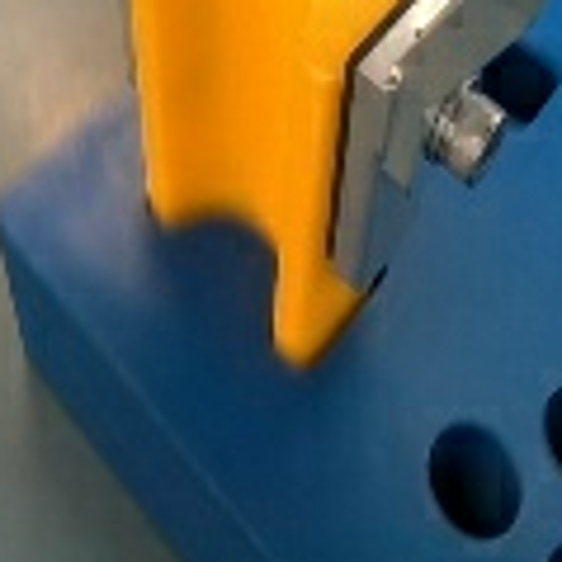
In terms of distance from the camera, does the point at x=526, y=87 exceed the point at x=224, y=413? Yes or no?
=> Yes.
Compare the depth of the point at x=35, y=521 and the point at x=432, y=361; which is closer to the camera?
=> point at x=432, y=361
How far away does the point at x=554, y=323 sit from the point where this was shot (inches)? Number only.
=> 6.6
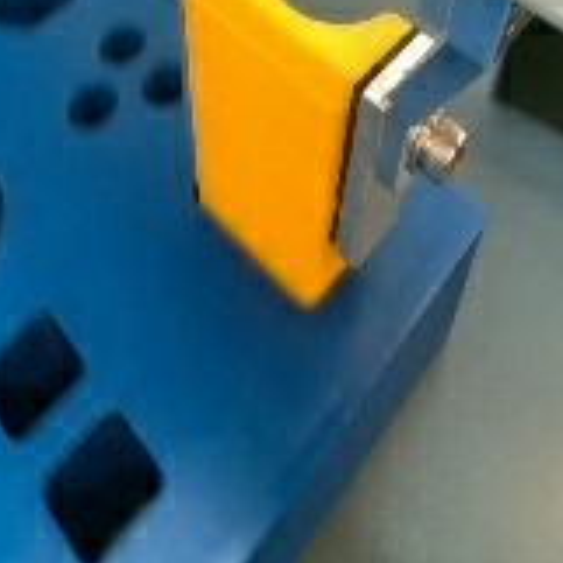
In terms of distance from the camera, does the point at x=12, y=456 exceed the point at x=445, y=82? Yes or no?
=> Yes.
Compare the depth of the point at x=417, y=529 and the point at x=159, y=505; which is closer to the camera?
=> point at x=159, y=505
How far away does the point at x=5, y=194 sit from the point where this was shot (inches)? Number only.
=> 6.7
